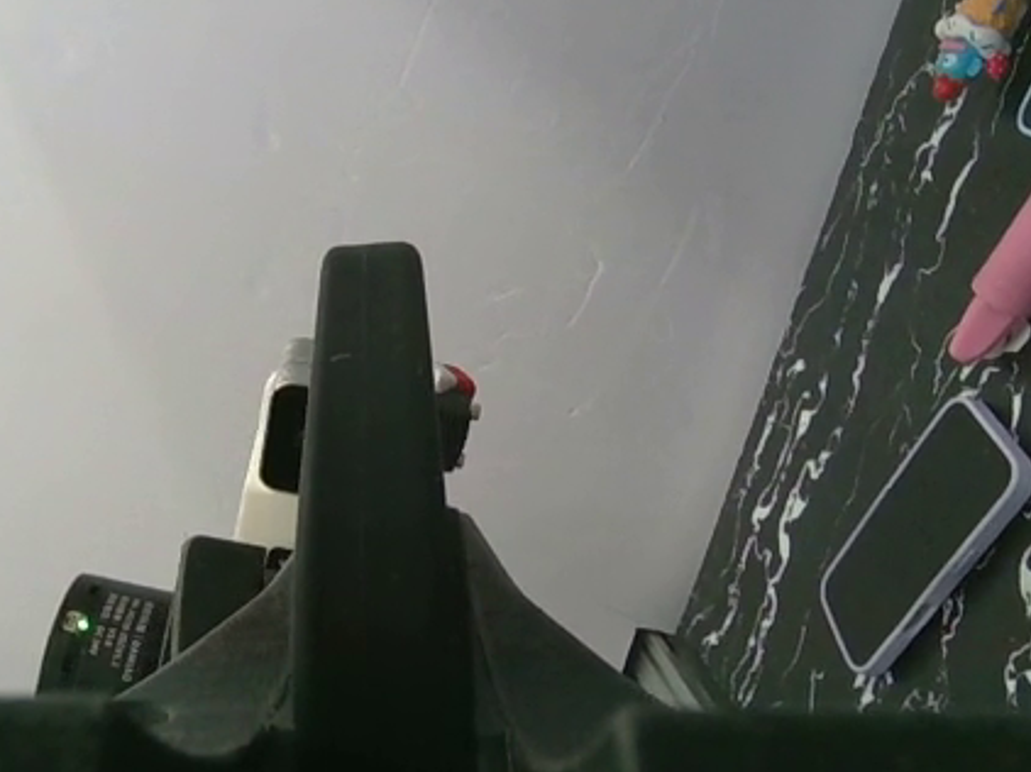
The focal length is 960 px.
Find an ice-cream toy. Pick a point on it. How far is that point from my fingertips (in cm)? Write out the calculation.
Where the fingertips would meet: pixel (397, 538), depth ~ 14.9 cm
Ice-cream toy: pixel (973, 35), depth ~ 53.2 cm
Ahead = object depth - fingertip depth = 53.2 - 14.9 = 38.3 cm
Right of the fingertips ~ 32.0 cm
Down from the fingertips ~ -23.0 cm
Distance = sqrt(ahead**2 + right**2 + down**2) = sqrt(38.3**2 + 32.0**2 + (-23.0)**2) = 55.0 cm
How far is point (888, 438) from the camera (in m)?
0.565
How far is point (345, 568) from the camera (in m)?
0.090
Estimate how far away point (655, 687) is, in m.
0.082
